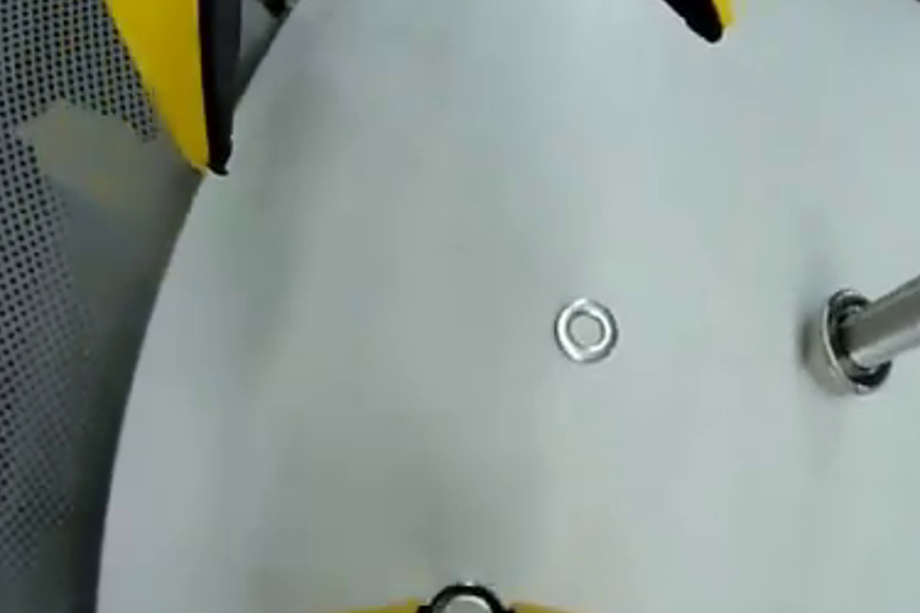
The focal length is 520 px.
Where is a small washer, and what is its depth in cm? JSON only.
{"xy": [582, 315], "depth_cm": 15.2}
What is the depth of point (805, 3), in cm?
19.8
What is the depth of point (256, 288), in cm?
15.7
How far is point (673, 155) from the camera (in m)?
0.17
